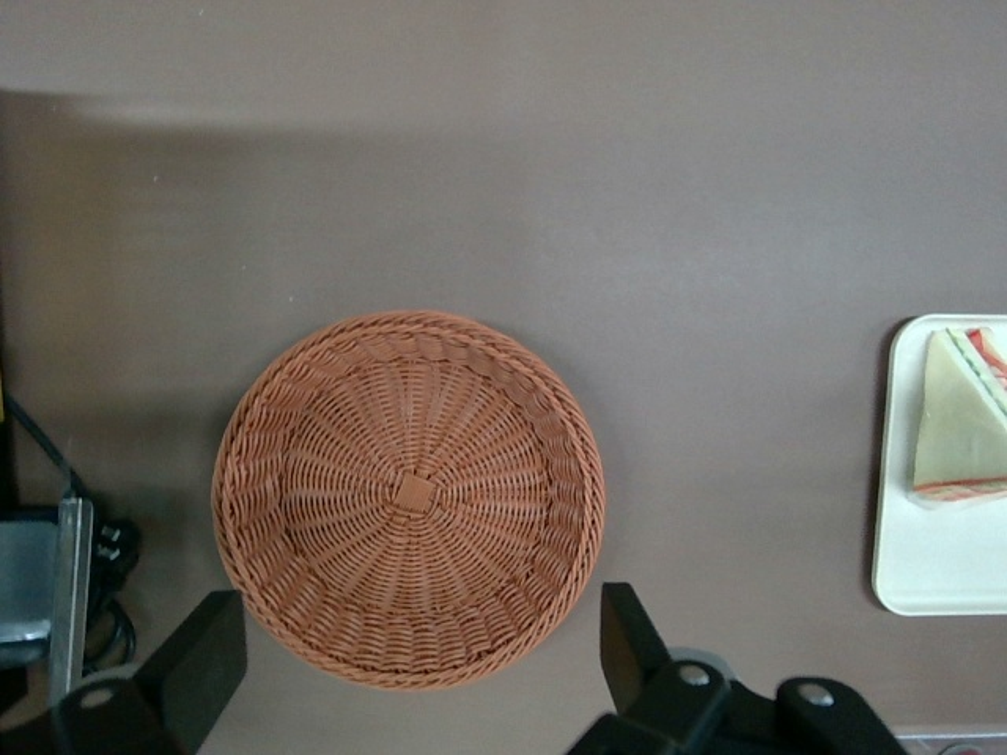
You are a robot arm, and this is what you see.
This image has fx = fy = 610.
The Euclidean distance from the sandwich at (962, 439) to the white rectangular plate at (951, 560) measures 11.2 cm.
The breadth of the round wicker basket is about 29.1 cm.
